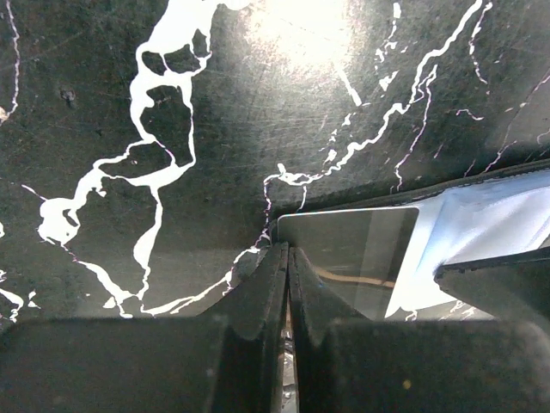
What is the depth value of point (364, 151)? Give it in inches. 5.0 in or so.
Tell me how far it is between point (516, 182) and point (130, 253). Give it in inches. Roughly 6.4 in in a straight line.
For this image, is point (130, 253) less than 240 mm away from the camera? Yes.
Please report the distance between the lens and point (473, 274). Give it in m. Approximately 0.169 m.
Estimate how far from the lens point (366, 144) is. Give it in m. Estimated at 0.126 m.
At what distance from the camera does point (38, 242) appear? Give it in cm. 12.1 cm or so.
